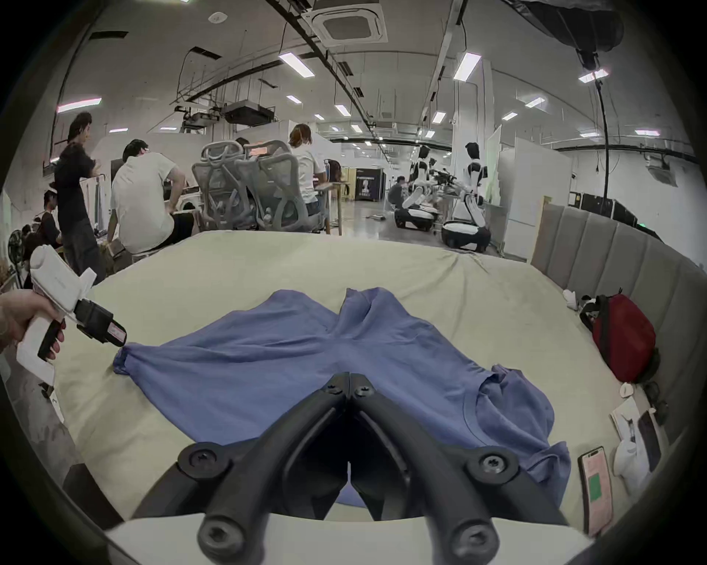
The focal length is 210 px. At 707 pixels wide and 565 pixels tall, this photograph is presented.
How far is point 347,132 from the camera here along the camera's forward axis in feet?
21.46

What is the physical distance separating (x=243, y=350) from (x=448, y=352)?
0.34 meters

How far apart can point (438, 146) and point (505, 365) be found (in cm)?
808.0

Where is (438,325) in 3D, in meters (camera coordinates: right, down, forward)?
(0.180, 0.091, 0.415)

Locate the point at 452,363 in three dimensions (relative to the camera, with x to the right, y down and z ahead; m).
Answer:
(0.158, 0.130, 0.297)

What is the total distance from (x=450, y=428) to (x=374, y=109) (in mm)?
8752

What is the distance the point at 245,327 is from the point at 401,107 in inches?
333.69

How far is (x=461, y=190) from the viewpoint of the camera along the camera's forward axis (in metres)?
2.48

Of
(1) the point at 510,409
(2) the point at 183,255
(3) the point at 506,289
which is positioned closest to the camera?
(1) the point at 510,409

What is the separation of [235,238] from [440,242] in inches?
111.92

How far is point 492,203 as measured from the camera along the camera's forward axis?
273.1 cm

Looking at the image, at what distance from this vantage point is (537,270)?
76.6cm

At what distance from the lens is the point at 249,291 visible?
0.51 metres

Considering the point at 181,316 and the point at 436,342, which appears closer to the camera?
the point at 436,342

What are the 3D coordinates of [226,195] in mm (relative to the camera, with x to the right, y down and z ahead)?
(-1098, -757, 1494)

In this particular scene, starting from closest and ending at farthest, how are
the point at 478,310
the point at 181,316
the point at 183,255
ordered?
1. the point at 181,316
2. the point at 478,310
3. the point at 183,255

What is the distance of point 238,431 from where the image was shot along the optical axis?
18.8 centimetres

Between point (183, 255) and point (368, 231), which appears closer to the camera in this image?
point (183, 255)

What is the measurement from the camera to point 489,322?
0.43 m

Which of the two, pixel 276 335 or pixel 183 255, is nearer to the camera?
pixel 276 335

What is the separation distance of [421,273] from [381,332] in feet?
1.20

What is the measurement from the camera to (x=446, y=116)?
480.7 centimetres

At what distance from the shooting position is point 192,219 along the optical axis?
1.35 m
